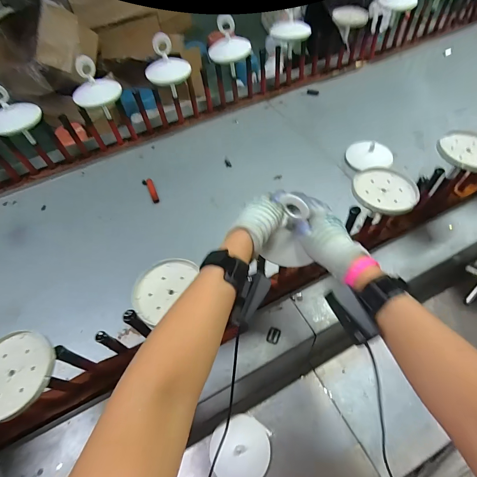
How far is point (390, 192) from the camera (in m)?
0.54
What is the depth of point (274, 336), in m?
0.59
